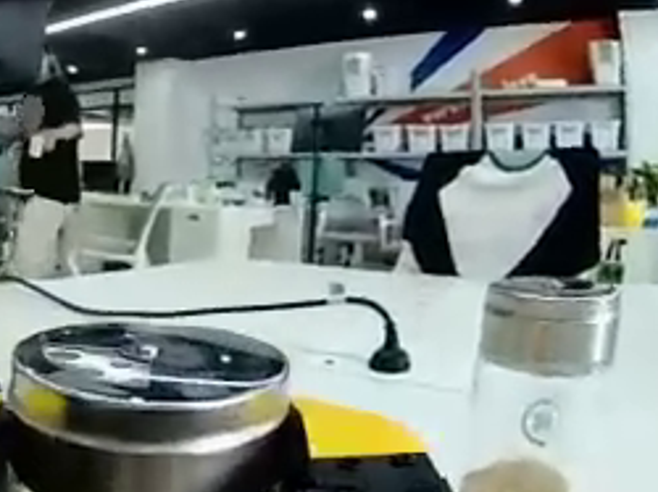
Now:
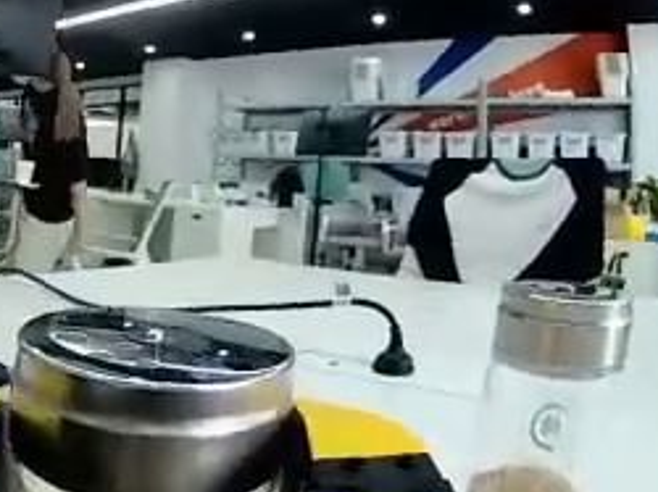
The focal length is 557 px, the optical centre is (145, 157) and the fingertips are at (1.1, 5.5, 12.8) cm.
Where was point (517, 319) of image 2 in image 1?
[503, 318]
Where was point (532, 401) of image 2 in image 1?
[523, 398]
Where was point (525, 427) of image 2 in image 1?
[516, 424]
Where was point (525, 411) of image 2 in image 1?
[516, 408]
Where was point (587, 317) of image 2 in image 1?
[573, 314]
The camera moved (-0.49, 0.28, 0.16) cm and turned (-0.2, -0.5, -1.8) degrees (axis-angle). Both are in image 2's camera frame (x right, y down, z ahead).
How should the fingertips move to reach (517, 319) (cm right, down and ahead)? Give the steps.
In image 1: (503, 318)
Lens distortion: too large to triangulate
Estimated depth ≈ 14.7 cm
Right of the camera ≈ 12.2 cm
Down from the camera ≈ 5.3 cm
Offset = (right, down, depth) - fingertips = (12.2, 5.3, 14.7) - (1.1, 5.5, 12.8) = (11.1, -0.2, 1.9) cm
Would closing now pinch that exact spot? no
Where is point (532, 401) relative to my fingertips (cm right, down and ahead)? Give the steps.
In image 1: (523, 398)
Lens distortion: too large to triangulate
Estimated depth ≈ 13.6 cm
Right of the camera ≈ 12.7 cm
Down from the camera ≈ 8.0 cm
Offset = (right, down, depth) - fingertips = (12.7, 8.0, 13.6) - (1.1, 5.5, 12.8) = (11.6, 2.5, 0.8) cm
Would closing now pinch that exact spot? no
